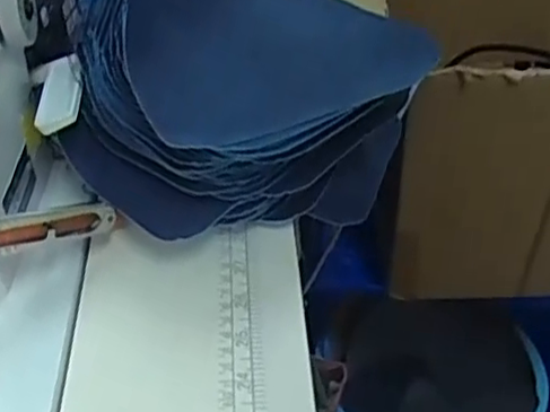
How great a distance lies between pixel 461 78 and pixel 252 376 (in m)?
0.313

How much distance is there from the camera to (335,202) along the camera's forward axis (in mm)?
443

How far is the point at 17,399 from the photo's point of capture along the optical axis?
1.160ft

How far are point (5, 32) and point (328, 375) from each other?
16.70 inches

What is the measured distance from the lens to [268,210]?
0.430 metres

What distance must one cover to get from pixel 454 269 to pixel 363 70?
1.109ft

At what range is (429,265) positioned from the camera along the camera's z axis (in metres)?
0.796

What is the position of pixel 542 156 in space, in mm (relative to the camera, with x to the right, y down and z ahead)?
(237, -44, 668)

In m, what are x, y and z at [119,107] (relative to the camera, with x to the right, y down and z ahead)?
(-0.094, -0.059, 0.441)

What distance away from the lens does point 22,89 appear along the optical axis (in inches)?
18.53

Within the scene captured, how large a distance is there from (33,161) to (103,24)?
98mm

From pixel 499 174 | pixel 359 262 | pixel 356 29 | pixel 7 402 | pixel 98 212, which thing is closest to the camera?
pixel 7 402

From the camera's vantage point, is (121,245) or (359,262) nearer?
(121,245)

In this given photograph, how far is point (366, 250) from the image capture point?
768mm

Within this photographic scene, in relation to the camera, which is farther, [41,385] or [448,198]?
[448,198]

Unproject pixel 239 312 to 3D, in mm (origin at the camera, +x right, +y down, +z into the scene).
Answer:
(-19, 57, 395)

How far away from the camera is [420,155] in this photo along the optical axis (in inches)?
25.96

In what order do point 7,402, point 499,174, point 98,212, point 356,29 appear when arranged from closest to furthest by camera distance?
point 7,402, point 98,212, point 356,29, point 499,174

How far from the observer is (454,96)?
1.896ft

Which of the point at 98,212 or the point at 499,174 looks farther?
the point at 499,174

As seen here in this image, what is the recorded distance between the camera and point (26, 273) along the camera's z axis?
42.9cm

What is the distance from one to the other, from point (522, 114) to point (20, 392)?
44.6cm

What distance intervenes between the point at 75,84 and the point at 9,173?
0.219 feet
